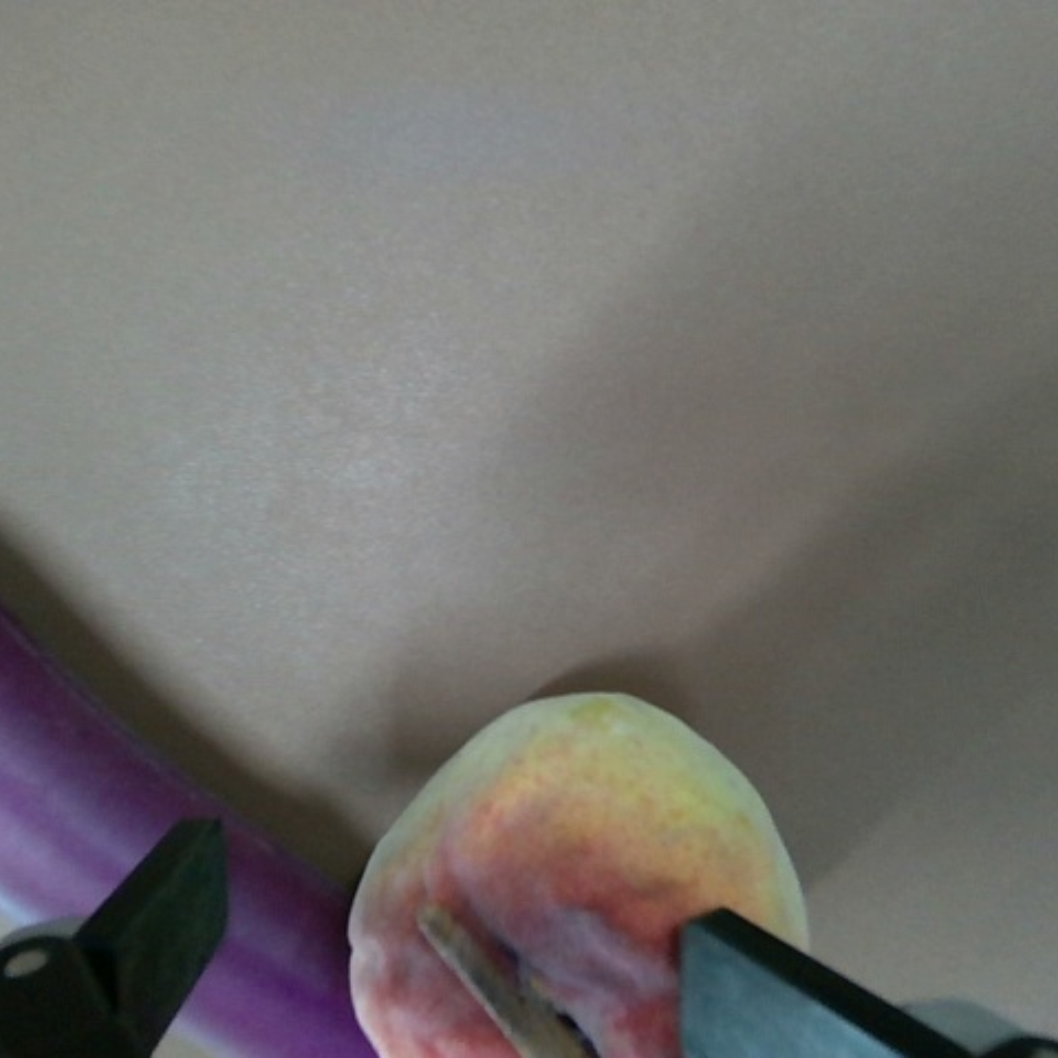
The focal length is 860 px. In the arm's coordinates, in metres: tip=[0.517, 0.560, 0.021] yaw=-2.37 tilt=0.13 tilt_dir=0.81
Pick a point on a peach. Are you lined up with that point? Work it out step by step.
Peach: pixel (576, 869)
Spot straight below the gripper: (480, 842)
Gap right in the picture ≈ 0.020 m
Gap up in the picture ≈ 0.007 m (measured parallel to the ground, though from here the point appears below the landing spot)
Picture right, in the arm's axes = (cos(yaw), sin(yaw)) = (cos(-2.37), sin(-2.37)) = (-0.717, -0.697)
Picture up, in the arm's axes = (-sin(yaw), cos(yaw)) = (0.697, -0.717)
Move = gap right * picture right + gap up * picture up = 0.020 * (-0.717, -0.697) + 0.007 * (0.697, -0.717) = (-0.009, -0.019) m
Goal = tip + move = (0.517, 0.560) + (-0.009, -0.019) = (0.508, 0.541) m
Length of the move = sqrt((-0.009)^2 + (-0.019)^2) = 0.021 m
Lined up (within 0.02 m)? 0.021 >= 0.02, so no
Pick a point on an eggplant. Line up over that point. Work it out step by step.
Eggplant: pixel (23, 774)
Spot straight below the gripper: (480, 842)
Gap right in the picture ≈ -0.091 m
Gap up in the picture ≈ 0.013 m
Picture right, in the arm's axes = (cos(yaw), sin(yaw)) = (cos(-2.37), sin(-2.37)) = (-0.717, -0.697)
Picture up, in the arm's axes = (-sin(yaw), cos(yaw)) = (0.697, -0.717)
Move = gap right * picture right + gap up * picture up = -0.091 * (-0.717, -0.697) + 0.013 * (0.697, -0.717) = (0.074, 0.054) m
Goal = tip + move = (0.517, 0.560) + (0.074, 0.054) = (0.591, 0.614) m
Length of the move = sqrt(0.074^2 + 0.054^2) = 0.092 m
Lined up already (within 0.02 m)? 0.092 >= 0.02, so no
